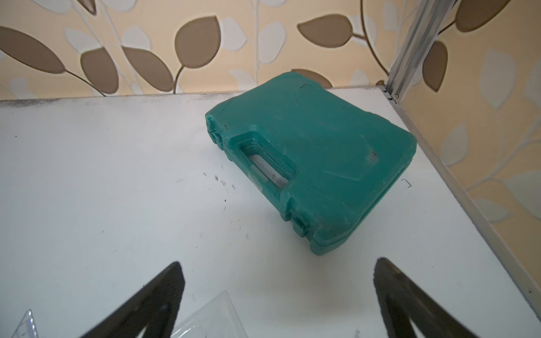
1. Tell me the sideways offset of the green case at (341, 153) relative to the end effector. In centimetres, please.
right: 7.7 centimetres
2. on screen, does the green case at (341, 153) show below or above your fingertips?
above
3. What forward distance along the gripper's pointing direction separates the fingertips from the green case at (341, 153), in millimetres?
147 millimetres
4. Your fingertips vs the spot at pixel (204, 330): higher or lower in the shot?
higher
